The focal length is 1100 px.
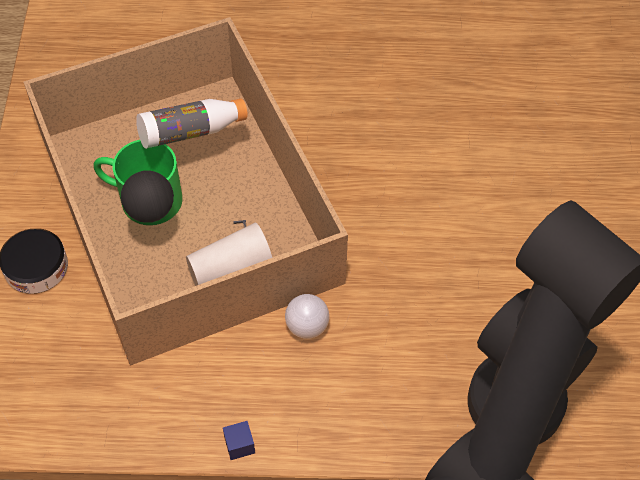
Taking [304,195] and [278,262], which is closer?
[278,262]

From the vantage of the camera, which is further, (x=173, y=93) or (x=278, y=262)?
(x=173, y=93)

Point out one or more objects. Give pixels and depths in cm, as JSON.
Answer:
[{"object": "cup", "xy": [229, 254], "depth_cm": 140.0}, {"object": "ball", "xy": [147, 196], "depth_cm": 136.6}]

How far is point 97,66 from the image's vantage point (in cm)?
151.0

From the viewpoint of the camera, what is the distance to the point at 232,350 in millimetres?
1402

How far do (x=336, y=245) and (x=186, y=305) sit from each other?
0.199 metres

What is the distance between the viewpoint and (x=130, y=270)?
146.1cm

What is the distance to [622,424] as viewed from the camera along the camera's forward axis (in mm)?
1351

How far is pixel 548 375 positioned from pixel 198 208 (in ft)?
1.921

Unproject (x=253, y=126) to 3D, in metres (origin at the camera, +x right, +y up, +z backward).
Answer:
(-0.097, 0.165, -1.594)

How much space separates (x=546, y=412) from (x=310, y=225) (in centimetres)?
47.0

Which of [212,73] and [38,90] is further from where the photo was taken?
[212,73]

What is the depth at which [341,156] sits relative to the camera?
1570mm

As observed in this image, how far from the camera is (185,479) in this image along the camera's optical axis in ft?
4.349

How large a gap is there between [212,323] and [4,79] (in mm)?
1349

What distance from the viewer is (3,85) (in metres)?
2.501

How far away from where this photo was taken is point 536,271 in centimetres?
111.0

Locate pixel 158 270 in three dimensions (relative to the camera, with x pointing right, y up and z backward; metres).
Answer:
(-0.215, -0.041, -1.462)
